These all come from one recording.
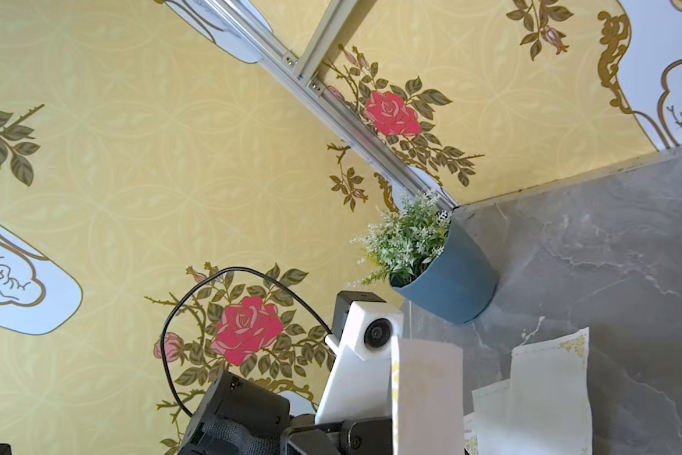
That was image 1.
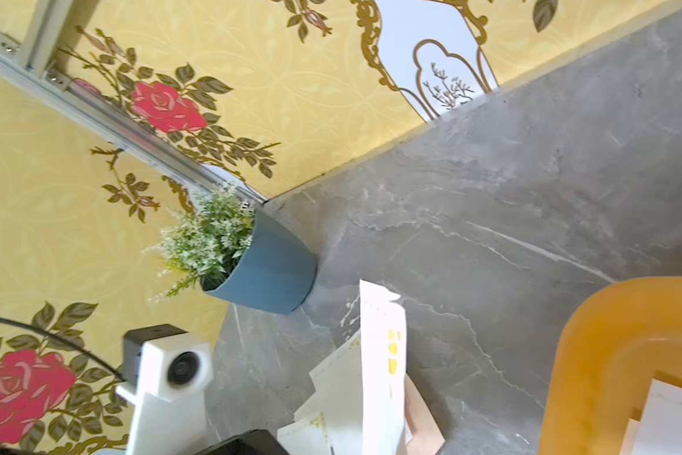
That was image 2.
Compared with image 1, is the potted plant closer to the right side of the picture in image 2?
No.
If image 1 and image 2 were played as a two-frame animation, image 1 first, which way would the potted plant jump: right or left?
Left.
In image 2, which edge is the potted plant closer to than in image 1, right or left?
Left.
